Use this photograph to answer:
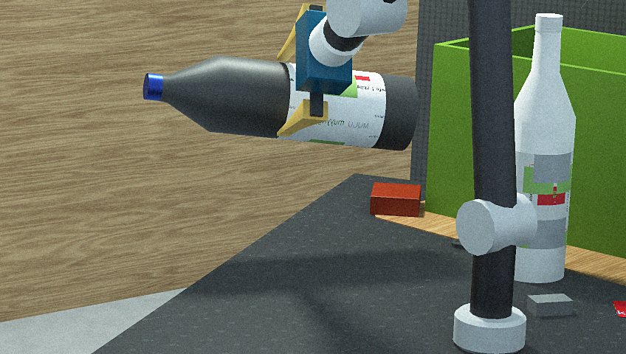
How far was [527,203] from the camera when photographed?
64.93 inches

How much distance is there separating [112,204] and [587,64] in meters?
2.509

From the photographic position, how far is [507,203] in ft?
5.351

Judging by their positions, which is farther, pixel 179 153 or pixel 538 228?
pixel 179 153

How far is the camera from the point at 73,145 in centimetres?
446.4

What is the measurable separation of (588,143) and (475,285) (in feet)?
1.323

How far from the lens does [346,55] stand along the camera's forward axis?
1.707m

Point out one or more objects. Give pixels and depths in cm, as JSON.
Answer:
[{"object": "box", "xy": [395, 199], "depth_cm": 213.0}, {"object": "block", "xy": [549, 304], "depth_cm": 177.5}]

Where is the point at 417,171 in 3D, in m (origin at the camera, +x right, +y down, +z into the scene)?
(0.167, -0.009, 2.664)

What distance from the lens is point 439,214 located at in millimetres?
2149

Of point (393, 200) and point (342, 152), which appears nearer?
point (393, 200)

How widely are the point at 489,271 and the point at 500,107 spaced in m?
0.164

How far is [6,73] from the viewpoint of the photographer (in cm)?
429.7

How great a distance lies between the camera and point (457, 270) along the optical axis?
192.5 centimetres

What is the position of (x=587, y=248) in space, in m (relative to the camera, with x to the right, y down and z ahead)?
(0.334, 0.087, 2.018)

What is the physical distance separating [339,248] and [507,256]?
15.10 inches

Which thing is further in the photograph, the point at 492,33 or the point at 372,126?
the point at 372,126

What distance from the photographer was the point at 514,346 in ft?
5.428
